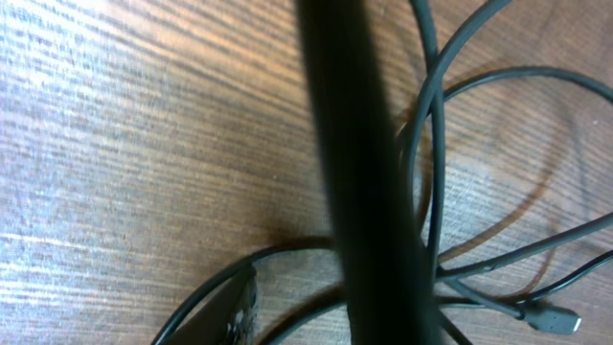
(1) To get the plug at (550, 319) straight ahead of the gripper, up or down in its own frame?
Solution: Down.
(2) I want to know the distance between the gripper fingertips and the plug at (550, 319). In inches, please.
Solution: Roughly 5.4 inches.
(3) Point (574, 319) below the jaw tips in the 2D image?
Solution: Yes.
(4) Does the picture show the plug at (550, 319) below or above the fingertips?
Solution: Below.
